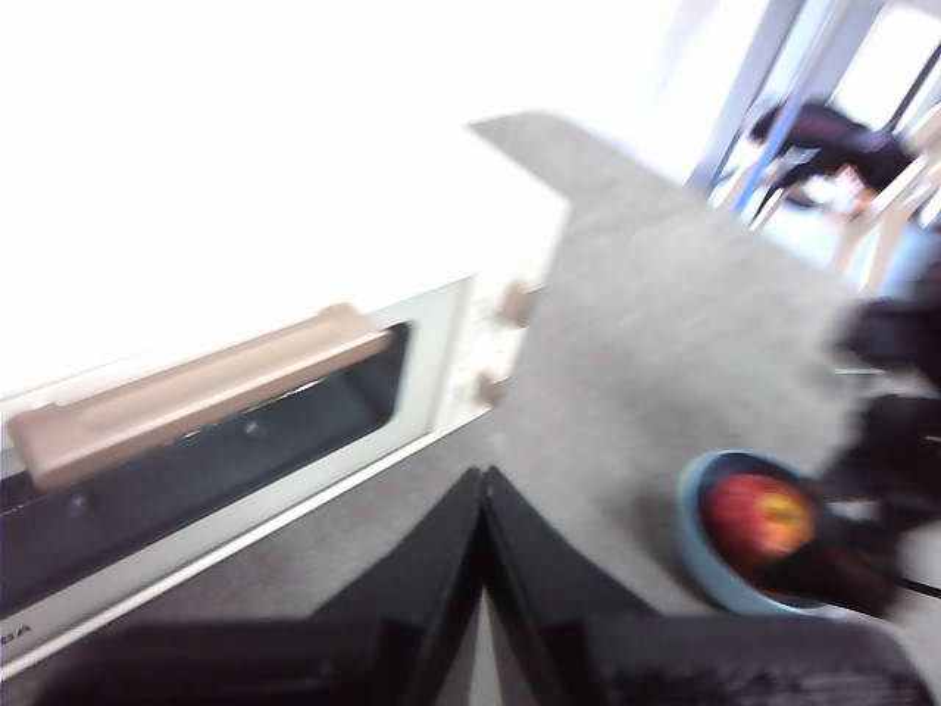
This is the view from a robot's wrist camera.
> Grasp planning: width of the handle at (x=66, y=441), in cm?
Roughly 2.5cm
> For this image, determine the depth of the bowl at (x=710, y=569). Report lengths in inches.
Roughly 17.0in
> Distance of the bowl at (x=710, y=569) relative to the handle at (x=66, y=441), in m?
Roughly 0.372m
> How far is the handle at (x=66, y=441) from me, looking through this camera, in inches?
Roughly 8.5in
